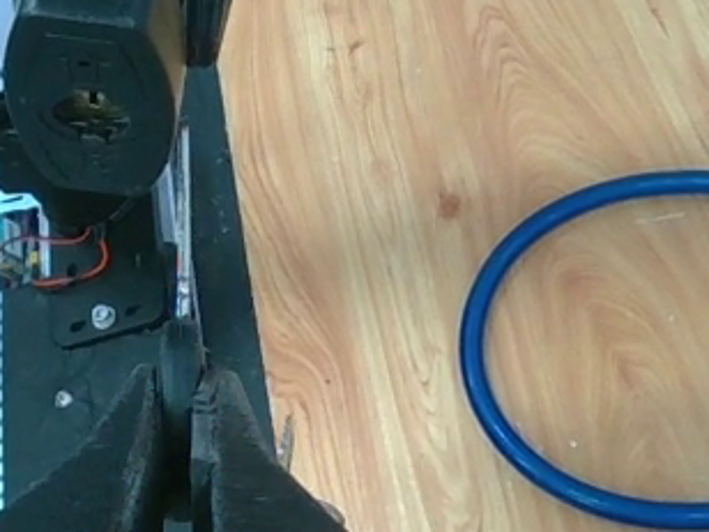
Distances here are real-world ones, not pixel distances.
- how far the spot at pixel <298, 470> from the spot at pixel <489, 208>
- 17.0 centimetres
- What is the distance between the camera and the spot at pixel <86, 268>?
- 57.2 centimetres
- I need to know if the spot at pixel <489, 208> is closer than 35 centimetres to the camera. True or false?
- false
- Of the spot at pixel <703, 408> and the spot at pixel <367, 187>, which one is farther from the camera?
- the spot at pixel <367, 187>
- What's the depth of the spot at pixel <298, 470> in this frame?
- 49.5 centimetres
